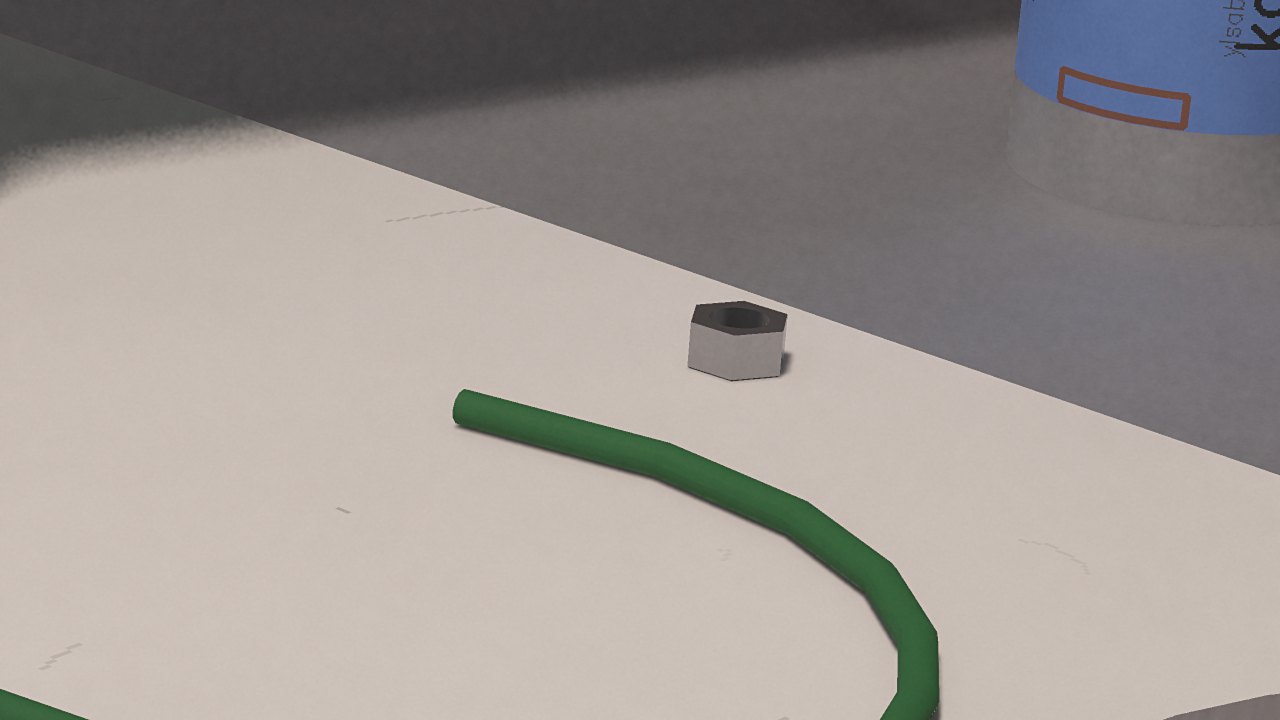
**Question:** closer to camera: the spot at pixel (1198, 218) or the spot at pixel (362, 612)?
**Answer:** The spot at pixel (362, 612)

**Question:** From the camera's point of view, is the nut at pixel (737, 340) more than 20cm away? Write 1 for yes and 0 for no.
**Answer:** 1

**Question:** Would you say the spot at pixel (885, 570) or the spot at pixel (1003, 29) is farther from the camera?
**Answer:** The spot at pixel (1003, 29)

